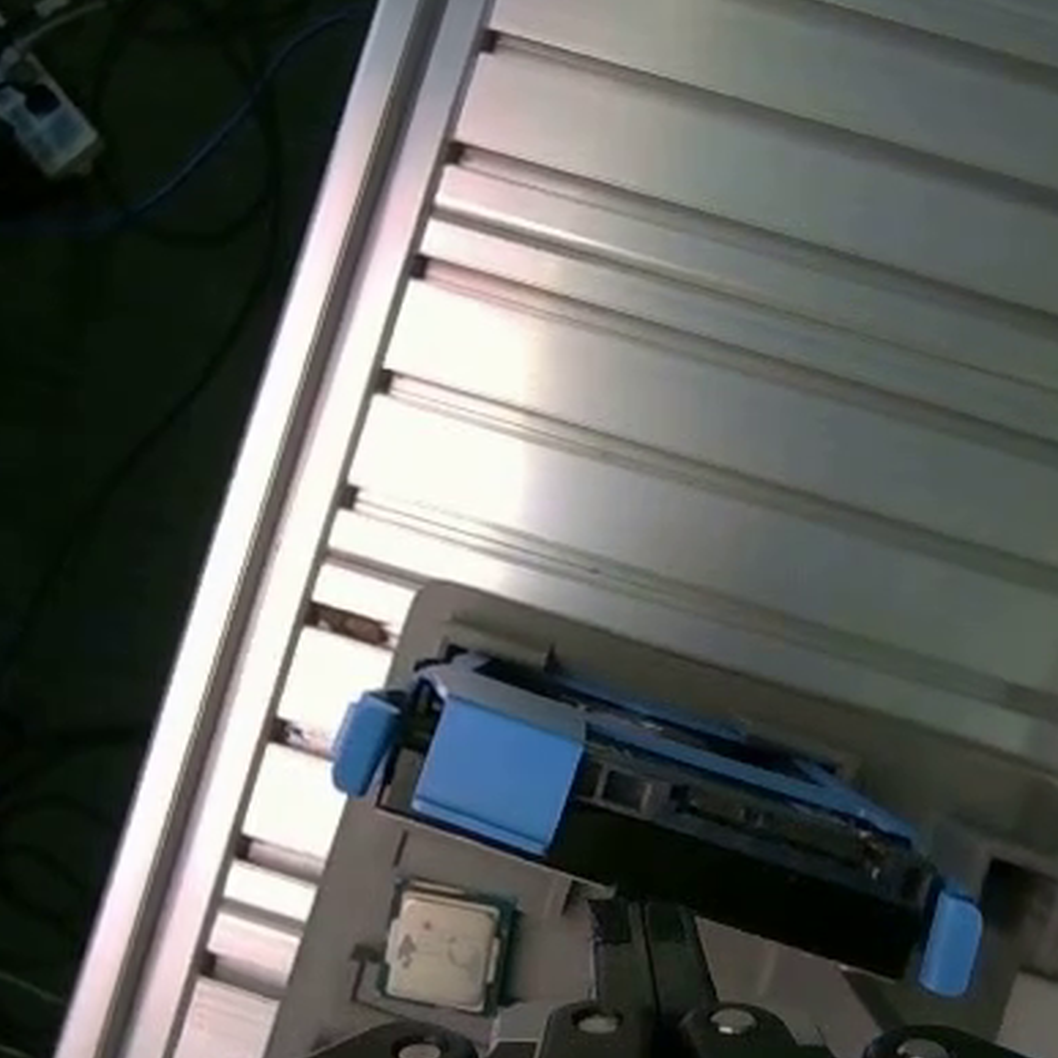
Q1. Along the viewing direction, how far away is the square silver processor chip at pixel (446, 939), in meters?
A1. 0.329

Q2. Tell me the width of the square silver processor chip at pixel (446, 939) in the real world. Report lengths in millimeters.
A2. 36

